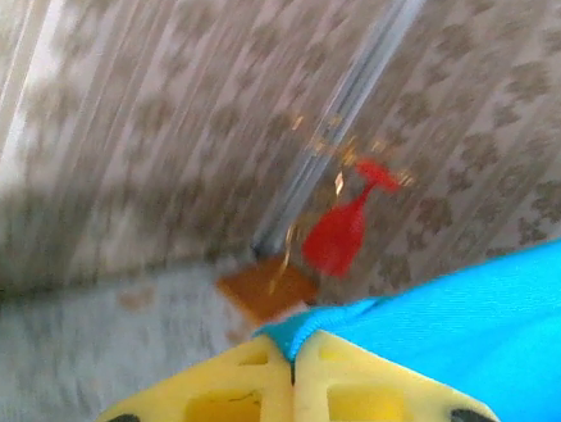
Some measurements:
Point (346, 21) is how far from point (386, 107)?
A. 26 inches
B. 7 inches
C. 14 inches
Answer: B
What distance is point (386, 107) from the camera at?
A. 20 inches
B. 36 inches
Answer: B
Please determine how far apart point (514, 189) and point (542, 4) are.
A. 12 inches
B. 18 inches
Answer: A
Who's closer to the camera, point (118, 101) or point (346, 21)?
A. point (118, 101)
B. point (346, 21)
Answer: A
